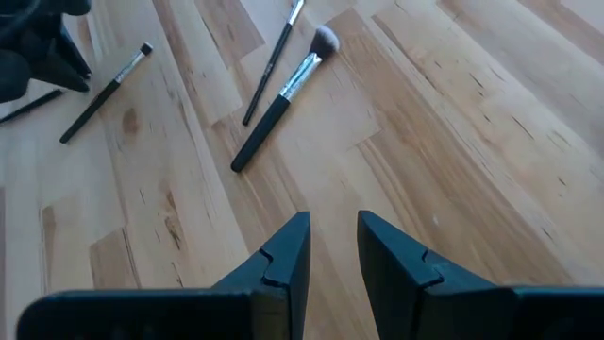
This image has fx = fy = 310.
[request] How far is it from the fingertips to the silver ferrule @ (311, 62), in inches?
[reply] 7.0 inches
[request] How far is it from the fingertips to the pale-tipped makeup brush @ (326, 42), in inches?
[reply] 7.4 inches
